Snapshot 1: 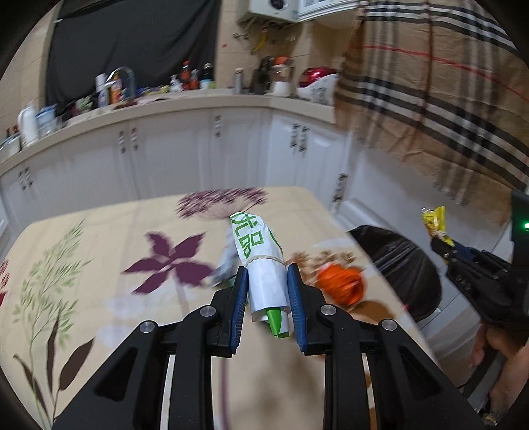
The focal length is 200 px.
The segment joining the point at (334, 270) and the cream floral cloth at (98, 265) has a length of 32 cm.
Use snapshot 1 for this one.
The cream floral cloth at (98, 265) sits 21 cm from the camera.
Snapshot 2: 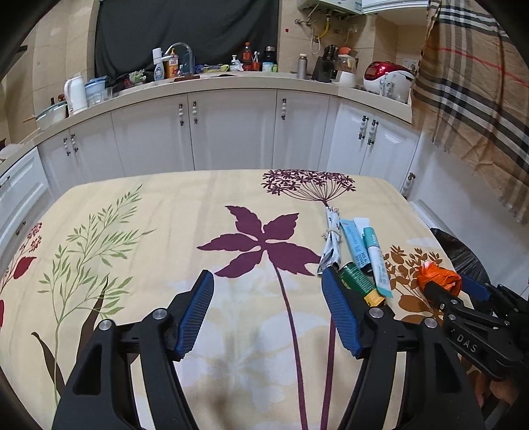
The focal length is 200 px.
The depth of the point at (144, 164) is 93 cm.
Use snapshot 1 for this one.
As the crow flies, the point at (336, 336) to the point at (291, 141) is 94 cm.
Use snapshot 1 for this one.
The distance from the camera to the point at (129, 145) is 79 cm.
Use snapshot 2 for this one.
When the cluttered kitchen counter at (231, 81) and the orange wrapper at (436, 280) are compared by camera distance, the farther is the cluttered kitchen counter.
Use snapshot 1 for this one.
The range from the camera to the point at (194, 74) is 116 cm.
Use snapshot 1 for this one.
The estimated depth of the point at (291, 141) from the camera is 90 cm.
